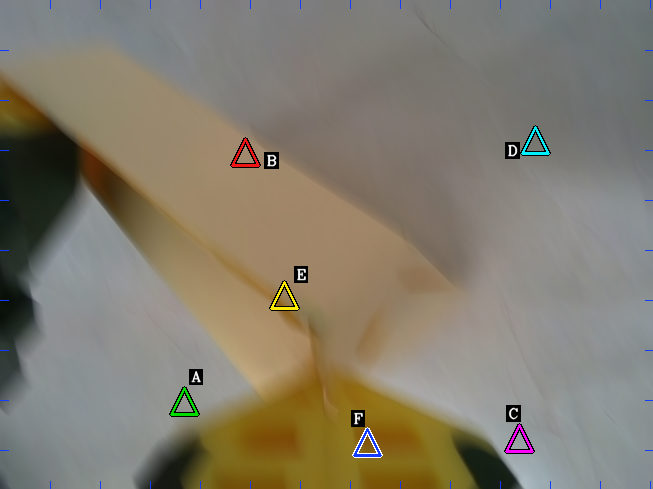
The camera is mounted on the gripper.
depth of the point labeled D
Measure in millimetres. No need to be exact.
About 178 mm.
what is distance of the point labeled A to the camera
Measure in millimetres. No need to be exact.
Approximately 278 mm.
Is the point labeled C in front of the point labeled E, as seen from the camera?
no
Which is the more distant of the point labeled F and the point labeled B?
I think the point labeled B.
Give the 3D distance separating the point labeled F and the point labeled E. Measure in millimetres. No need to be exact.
roughly 32 mm
